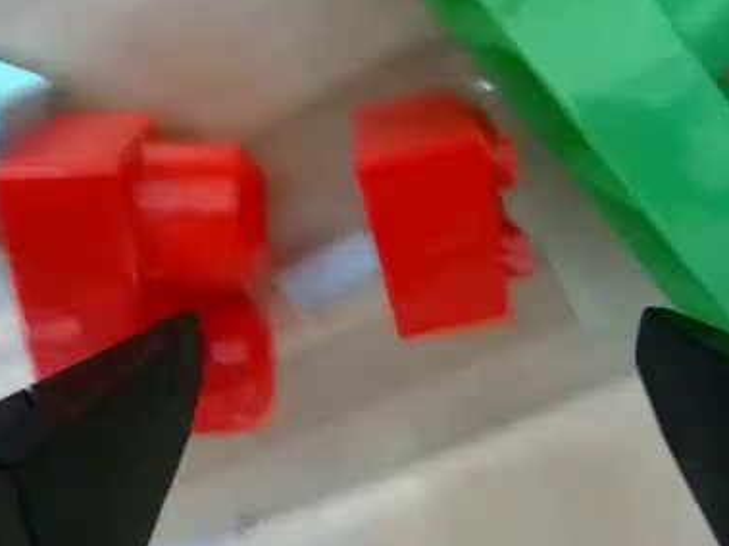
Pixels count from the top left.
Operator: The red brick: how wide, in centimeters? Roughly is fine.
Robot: around 2 centimetres
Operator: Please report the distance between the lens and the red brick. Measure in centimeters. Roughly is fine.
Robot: around 9 centimetres
